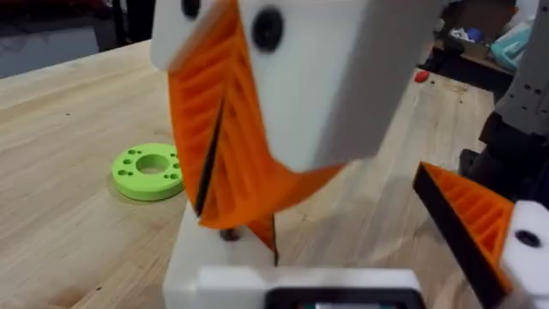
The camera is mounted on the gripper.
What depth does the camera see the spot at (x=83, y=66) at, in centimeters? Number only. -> 57.8
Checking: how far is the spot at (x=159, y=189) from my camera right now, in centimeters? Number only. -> 34.8
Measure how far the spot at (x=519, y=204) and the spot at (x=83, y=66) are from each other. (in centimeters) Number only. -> 66.4
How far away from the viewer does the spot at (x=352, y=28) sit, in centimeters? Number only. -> 6.6
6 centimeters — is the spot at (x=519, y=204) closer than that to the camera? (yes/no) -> No
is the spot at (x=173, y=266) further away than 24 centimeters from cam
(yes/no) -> No
